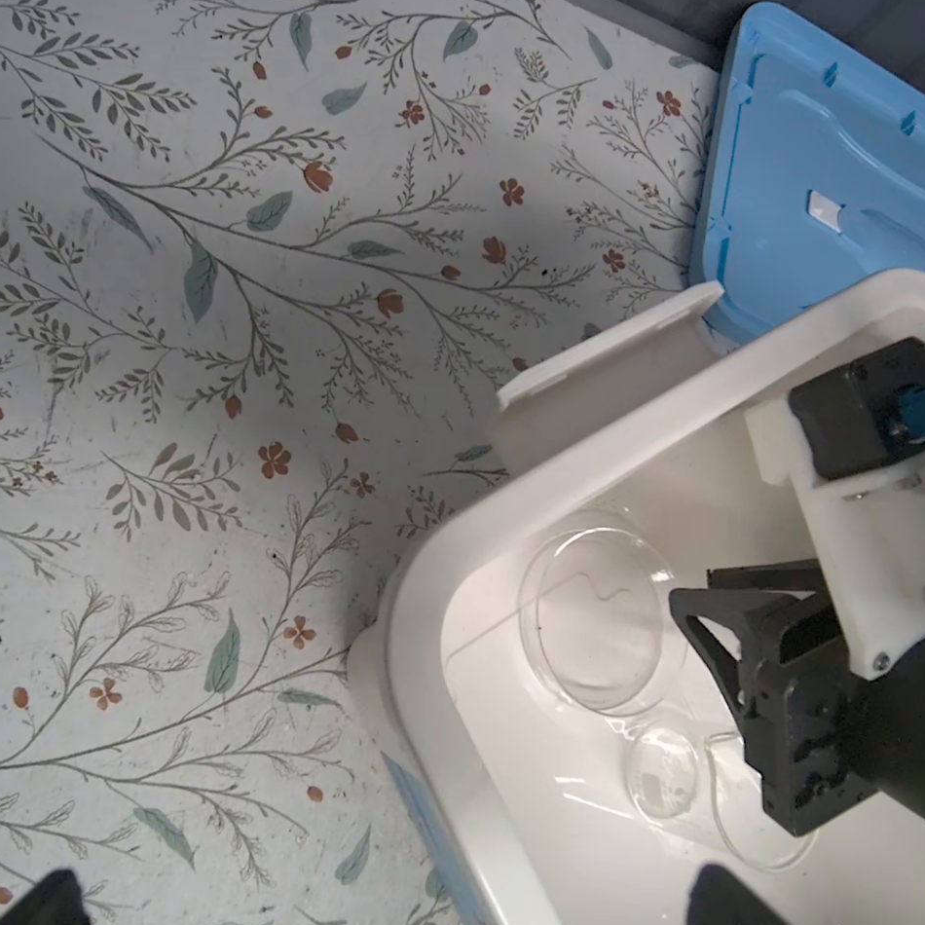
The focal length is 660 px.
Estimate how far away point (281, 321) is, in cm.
33.6
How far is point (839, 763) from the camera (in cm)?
22.6
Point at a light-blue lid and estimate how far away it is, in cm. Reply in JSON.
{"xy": [847, 172], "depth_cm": 46.9}
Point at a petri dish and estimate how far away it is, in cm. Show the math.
Position in the image: (594, 590)
Edge pixels: (575, 702), (615, 521)
Size in the image = √((615 − 575)² + (702 − 521)²) = 185 px
Physical size ≈ 9.7 cm
Depth = focal length × physical size ÷ size in the image = 660 × 9.7 ÷ 185 = 34.6 cm
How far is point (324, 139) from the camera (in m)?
0.360
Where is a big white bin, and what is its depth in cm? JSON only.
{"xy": [569, 882], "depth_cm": 32.8}
